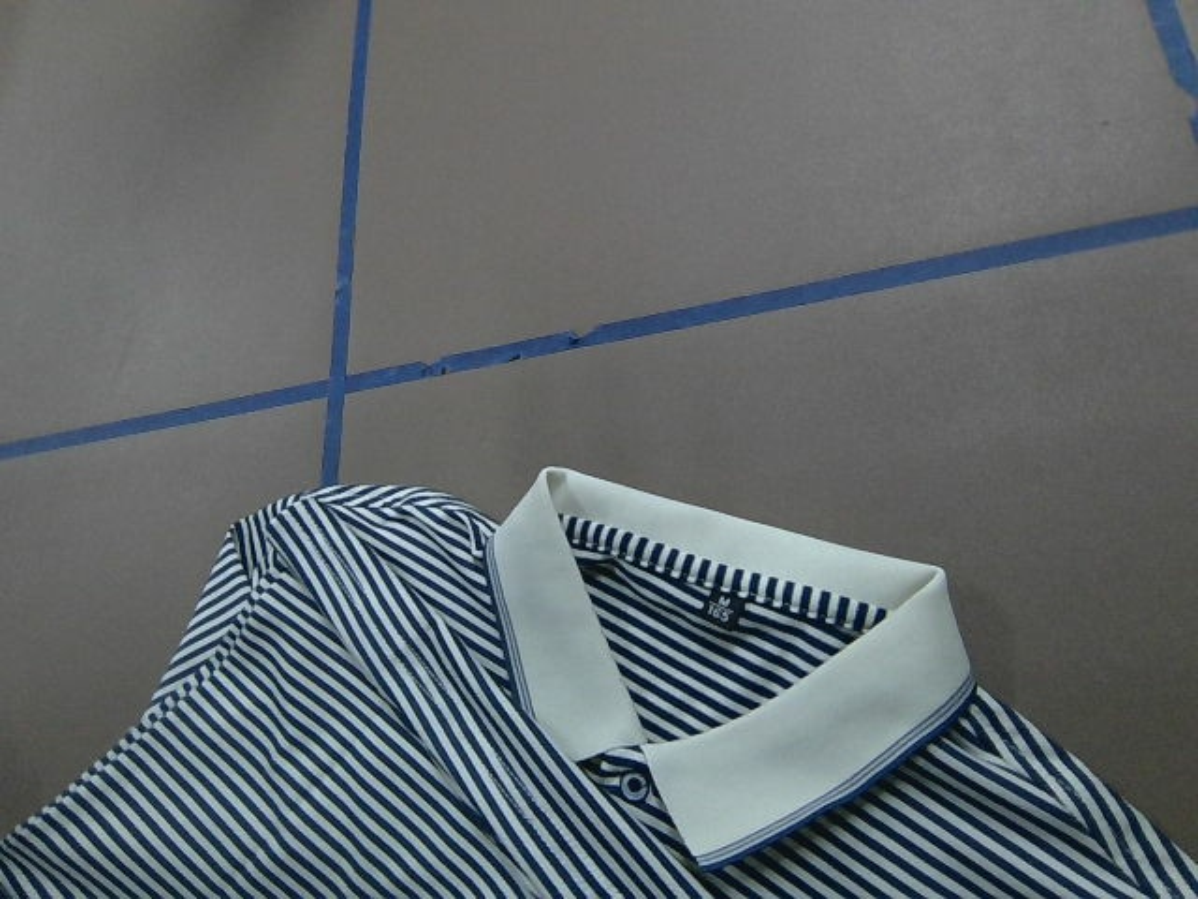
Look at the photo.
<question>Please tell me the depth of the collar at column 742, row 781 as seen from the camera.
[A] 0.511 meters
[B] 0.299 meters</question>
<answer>B</answer>
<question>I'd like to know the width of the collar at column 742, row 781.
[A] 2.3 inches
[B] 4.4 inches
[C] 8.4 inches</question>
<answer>B</answer>
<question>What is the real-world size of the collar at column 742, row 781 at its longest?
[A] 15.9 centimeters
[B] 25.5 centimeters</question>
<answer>A</answer>
